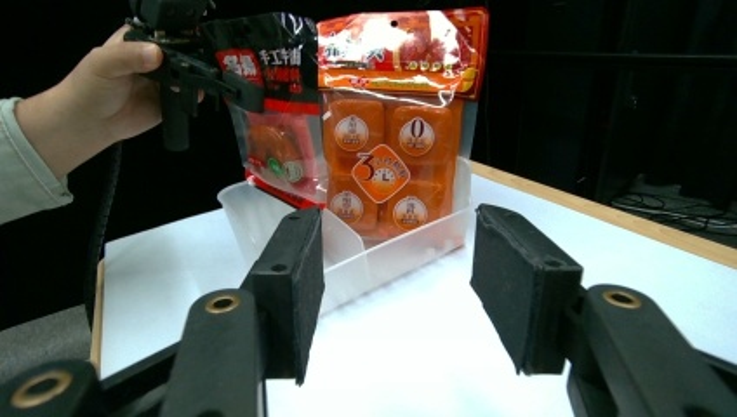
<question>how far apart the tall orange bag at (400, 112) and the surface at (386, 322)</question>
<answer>8.1 inches</answer>
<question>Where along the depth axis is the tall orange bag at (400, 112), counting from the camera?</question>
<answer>15.1 inches</answer>
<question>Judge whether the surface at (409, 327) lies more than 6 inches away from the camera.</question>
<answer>yep</answer>
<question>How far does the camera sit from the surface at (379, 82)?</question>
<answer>15.2 inches</answer>
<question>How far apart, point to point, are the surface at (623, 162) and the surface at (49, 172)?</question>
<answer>76.8 inches</answer>
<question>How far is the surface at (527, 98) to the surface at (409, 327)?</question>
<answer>60.4 inches</answer>
